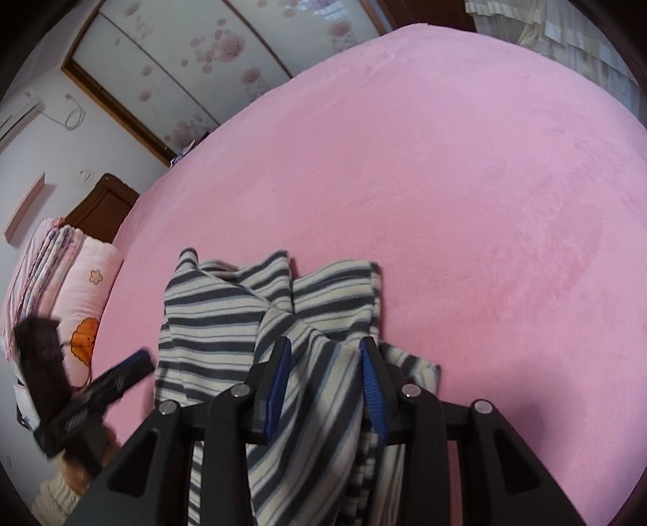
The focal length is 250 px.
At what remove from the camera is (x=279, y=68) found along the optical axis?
47.04 inches

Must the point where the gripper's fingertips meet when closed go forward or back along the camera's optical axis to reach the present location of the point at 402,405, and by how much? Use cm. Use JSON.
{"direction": "back", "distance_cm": 6.0}

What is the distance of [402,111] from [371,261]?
0.225 meters

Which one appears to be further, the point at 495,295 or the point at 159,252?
the point at 159,252

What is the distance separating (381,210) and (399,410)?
0.505 feet

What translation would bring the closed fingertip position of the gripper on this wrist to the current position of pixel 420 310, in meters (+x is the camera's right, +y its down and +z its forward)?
(0.053, -0.018, 0.007)

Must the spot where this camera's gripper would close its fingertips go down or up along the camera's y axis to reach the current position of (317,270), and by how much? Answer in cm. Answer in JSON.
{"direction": "up", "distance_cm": 4.3}

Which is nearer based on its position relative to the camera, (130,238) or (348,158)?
(348,158)

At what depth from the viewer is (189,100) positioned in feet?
4.316

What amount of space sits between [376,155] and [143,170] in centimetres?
220.5

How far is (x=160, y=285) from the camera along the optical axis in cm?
38.4

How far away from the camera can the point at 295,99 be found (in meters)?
0.541

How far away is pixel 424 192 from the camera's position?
0.566ft

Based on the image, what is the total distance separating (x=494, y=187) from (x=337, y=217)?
0.133m

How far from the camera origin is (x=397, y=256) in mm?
161

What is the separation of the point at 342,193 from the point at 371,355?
168 millimetres

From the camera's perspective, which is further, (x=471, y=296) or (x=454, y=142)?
(x=454, y=142)

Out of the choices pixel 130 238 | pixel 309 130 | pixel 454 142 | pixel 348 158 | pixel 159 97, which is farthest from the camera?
pixel 159 97

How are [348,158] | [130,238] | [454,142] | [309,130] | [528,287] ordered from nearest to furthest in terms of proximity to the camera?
[528,287]
[454,142]
[348,158]
[309,130]
[130,238]

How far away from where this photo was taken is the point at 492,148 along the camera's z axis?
15.4cm

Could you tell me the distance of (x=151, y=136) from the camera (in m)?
1.521

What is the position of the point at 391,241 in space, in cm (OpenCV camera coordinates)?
(4.6, -2.6, 16.9)

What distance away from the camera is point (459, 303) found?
0.125 meters

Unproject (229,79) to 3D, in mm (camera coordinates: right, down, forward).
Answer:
(-686, -1410, 1229)

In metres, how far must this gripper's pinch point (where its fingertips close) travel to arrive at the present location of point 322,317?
0.033

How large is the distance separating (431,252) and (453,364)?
7.2 cm

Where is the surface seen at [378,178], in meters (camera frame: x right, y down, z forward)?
(0.047, -0.091, 0.208)
